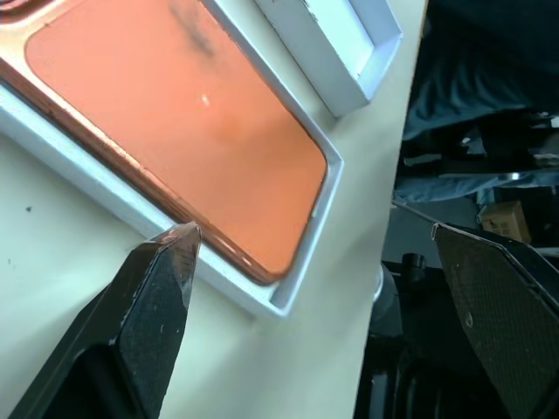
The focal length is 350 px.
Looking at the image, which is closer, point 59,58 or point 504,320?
point 504,320

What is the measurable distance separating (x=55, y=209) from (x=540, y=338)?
0.12 metres

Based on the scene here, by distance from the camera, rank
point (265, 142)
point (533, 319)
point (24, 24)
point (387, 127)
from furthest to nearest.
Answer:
point (387, 127) > point (265, 142) > point (24, 24) > point (533, 319)

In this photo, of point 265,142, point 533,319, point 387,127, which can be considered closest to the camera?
point 533,319

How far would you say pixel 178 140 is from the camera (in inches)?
4.97

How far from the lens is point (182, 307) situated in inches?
3.38

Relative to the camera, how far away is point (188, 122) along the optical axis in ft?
0.43

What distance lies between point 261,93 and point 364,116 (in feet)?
0.34

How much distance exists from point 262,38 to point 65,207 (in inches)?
5.25

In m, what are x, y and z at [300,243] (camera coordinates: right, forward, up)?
(0.011, 0.170, -0.016)

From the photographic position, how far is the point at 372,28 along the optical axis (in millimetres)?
272

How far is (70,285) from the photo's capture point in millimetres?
101

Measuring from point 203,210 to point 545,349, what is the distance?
0.10 metres

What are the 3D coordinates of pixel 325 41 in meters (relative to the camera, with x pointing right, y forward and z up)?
(0.027, 0.200, 0.100)

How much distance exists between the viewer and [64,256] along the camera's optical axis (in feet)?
0.33

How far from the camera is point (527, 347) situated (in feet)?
0.21

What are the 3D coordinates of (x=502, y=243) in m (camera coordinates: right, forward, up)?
(0.048, 0.074, -0.007)

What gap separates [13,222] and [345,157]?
0.17 m

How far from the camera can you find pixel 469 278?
0.274 feet

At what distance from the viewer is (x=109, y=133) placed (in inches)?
4.18

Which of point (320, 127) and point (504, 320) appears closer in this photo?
point (504, 320)

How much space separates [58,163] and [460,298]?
0.12 meters

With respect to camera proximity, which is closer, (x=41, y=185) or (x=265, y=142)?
(x=41, y=185)
